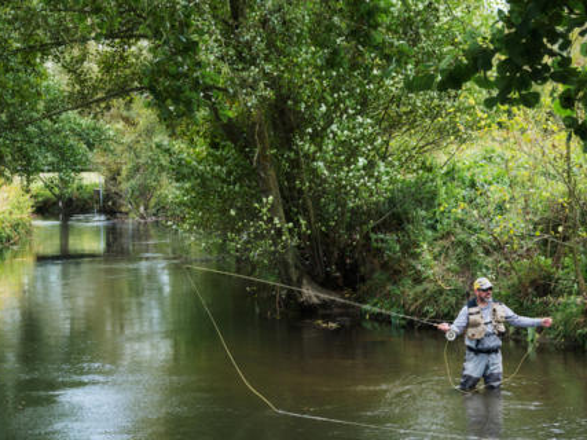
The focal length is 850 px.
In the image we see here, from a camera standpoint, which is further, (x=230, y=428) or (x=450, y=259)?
(x=450, y=259)

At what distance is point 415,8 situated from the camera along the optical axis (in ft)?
51.7

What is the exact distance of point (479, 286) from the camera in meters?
10.6

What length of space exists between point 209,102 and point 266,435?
6.40 meters

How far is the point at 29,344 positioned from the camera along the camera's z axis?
51.0ft

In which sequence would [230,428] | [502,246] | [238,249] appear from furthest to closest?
1. [238,249]
2. [502,246]
3. [230,428]

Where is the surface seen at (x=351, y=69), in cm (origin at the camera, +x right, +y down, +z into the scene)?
(112, -291, 1640)

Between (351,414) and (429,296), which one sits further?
(429,296)

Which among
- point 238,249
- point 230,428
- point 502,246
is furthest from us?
point 238,249

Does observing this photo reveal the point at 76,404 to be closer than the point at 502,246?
Yes

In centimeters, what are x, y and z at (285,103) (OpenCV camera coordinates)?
(-17, -236, 1725)

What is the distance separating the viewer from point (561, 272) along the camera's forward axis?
46.5 feet

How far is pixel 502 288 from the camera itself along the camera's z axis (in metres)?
15.3

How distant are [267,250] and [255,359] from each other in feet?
11.9

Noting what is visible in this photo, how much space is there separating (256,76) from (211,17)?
134cm

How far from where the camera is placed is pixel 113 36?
51.2 feet

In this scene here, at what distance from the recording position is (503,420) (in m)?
9.77

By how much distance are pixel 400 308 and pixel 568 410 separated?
22.5 feet

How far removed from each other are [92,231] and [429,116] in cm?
3193

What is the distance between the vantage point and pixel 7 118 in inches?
706

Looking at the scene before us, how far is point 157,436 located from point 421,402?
3.45m

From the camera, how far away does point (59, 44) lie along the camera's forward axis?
15.9 m

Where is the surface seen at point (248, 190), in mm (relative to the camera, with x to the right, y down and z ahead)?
(-958, -624, 17916)
